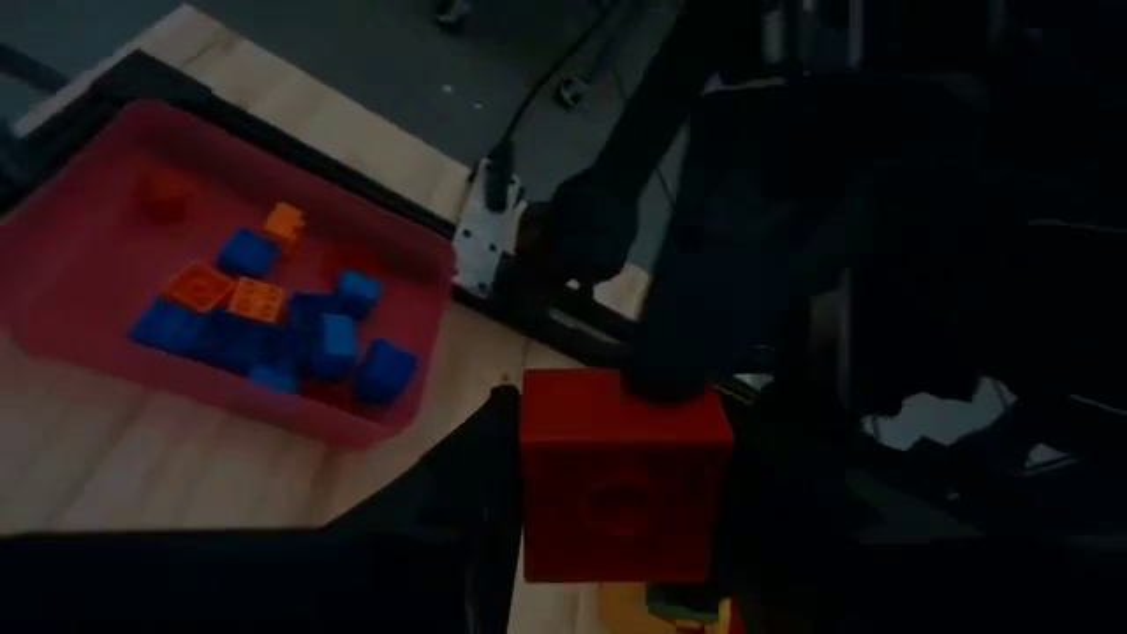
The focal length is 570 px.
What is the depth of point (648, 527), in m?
0.092
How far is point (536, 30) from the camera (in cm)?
272.8
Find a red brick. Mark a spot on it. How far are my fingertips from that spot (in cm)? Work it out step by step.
Where the fingertips would meet: at (620, 422), depth ≈ 11.0 cm
Red brick: at (620, 474), depth ≈ 8.7 cm
Forward = object depth − fingertip depth = 8.7 − 11.0 = -2.3 cm
Right of the fingertips ≈ -0.2 cm
Down from the fingertips ≈ 0.4 cm
Distance = √(forward² + right² + down²) = √((-2.3)² + (-0.2)² + 0.4²) = 2.3 cm
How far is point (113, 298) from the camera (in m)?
0.383
